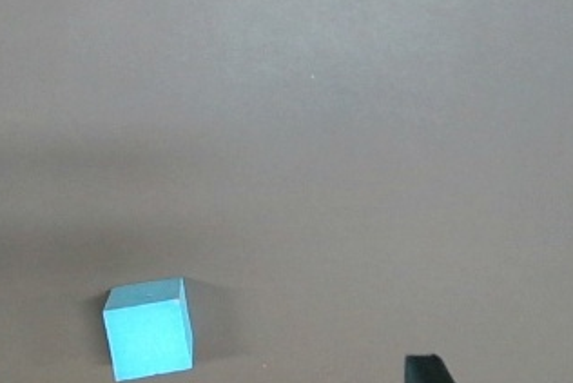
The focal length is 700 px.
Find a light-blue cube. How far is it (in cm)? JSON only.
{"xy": [147, 316], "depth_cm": 54.8}
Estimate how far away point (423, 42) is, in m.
0.606
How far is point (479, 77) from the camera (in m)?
0.611
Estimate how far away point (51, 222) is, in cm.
59.8
